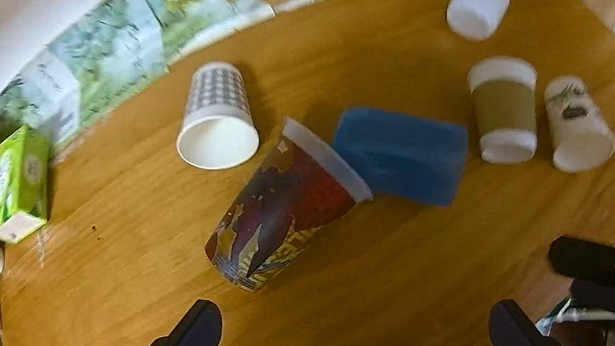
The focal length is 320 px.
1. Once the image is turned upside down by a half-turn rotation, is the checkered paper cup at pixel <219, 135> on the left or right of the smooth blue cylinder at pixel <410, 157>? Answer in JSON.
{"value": "right"}
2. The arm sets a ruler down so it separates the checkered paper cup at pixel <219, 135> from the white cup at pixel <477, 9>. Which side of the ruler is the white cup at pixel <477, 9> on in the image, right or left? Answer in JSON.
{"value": "right"}
